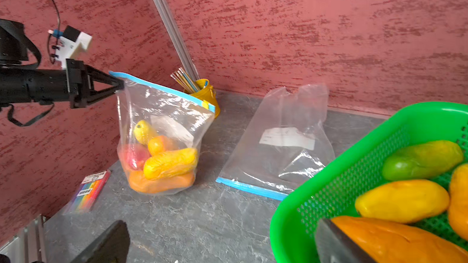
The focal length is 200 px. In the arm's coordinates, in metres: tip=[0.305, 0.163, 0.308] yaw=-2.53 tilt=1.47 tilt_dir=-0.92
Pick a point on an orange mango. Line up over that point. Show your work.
Orange mango: at (404, 252)
Where the gripper would land: below the picture
Error right in the picture ≈ 0.150 m
Error up in the picture ≈ 0.067 m
Picture right, in the arm's axes = (cos(yaw), sin(yaw)) = (cos(-2.53), sin(-2.53)) = (-0.819, -0.574)
Picture up, in the arm's axes = (-sin(yaw), cos(yaw)) = (0.574, -0.819)
Move = error right · picture right + error up · picture up = 0.150 · (-0.819, -0.574) + 0.067 · (0.574, -0.819) = (-0.084, -0.141) m
New position = tip + move = (0.305, 0.163) + (-0.084, -0.141) = (0.221, 0.022) m
Distance to move = √((-0.084)² + (-0.141)²) = 0.164 m
Lined up before the move (within 0.02 m)? 0.164 ≥ 0.02, so no
